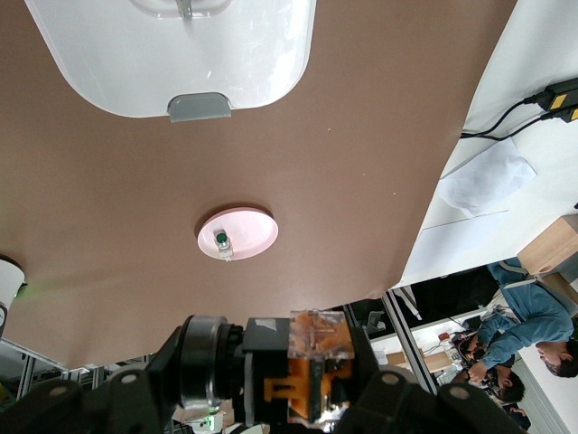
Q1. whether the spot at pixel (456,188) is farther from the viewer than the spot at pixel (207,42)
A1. Yes.

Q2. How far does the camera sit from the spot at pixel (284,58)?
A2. 0.345 m.

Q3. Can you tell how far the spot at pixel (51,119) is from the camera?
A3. 0.494 m.

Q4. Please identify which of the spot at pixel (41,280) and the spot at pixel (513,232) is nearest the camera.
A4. The spot at pixel (41,280).

